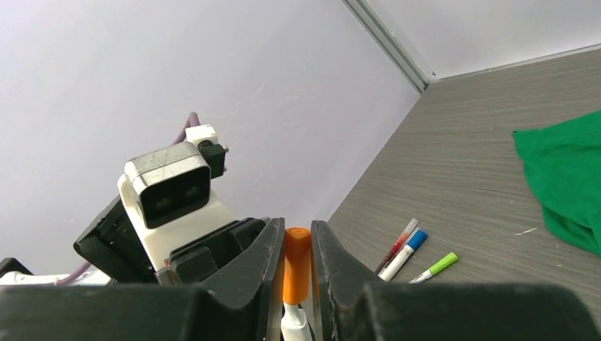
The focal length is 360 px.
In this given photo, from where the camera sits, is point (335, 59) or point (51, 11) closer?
point (51, 11)

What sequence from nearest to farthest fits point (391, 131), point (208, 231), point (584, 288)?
point (208, 231), point (584, 288), point (391, 131)

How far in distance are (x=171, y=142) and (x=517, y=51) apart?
27.26 inches

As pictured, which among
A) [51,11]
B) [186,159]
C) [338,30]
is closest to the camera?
[186,159]

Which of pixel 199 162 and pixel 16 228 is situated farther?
pixel 16 228

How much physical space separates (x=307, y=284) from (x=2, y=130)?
72.1cm

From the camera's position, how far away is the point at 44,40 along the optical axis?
25.12 inches

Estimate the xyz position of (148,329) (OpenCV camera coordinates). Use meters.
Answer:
(-0.013, 0.014, 0.031)

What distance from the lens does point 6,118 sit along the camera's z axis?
62.6 centimetres

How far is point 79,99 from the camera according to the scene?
2.177 feet

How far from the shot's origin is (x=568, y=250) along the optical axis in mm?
373

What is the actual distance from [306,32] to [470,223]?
21.34 inches

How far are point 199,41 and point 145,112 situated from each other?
0.179 metres

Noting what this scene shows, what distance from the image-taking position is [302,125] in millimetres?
823

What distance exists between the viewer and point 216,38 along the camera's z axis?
0.740m

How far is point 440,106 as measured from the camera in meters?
0.774

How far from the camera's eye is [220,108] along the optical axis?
754mm

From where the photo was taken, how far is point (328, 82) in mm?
837

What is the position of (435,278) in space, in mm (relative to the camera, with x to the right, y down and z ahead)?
(185, 148, 477)

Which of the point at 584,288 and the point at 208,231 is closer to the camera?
the point at 208,231

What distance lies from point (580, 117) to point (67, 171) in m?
0.831

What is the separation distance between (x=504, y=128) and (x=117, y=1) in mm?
722

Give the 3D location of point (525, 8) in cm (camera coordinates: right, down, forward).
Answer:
(37.7, -27.0, 59.8)
